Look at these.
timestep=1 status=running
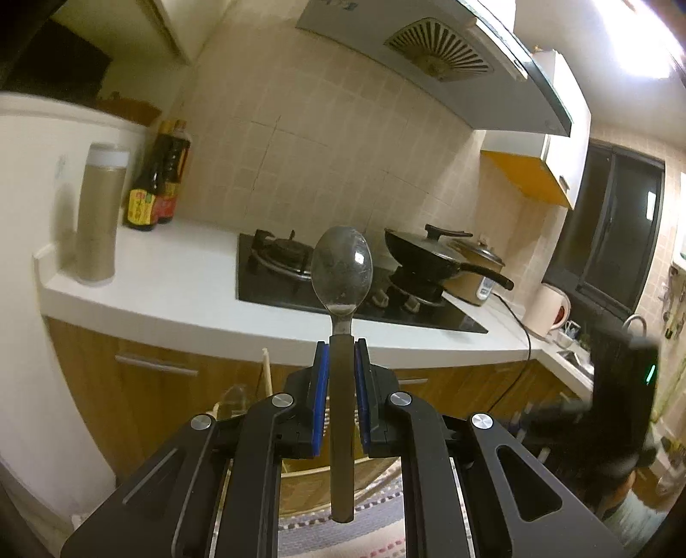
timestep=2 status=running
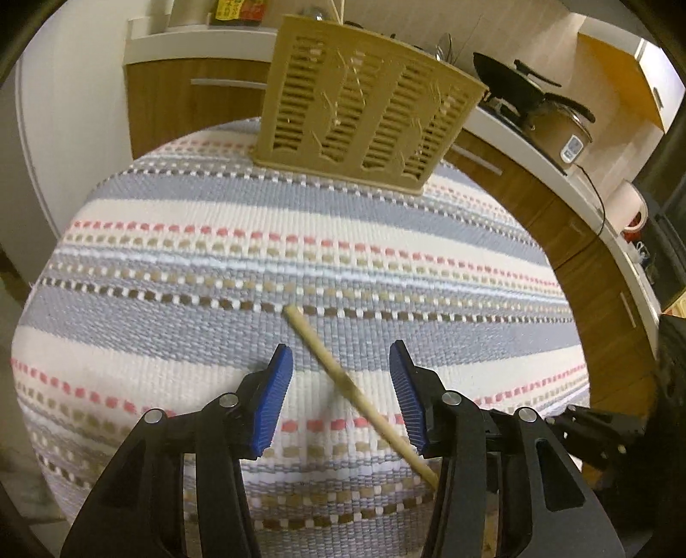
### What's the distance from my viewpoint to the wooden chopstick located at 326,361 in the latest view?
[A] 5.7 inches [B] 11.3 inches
[A]

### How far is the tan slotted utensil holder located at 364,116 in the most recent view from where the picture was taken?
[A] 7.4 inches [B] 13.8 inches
[A]

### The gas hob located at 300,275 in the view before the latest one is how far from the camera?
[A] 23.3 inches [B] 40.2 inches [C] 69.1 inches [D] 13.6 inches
[A]

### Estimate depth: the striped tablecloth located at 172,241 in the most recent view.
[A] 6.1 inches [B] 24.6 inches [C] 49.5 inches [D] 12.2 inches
[A]

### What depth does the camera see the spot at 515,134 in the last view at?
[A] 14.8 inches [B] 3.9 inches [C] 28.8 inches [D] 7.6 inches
[A]

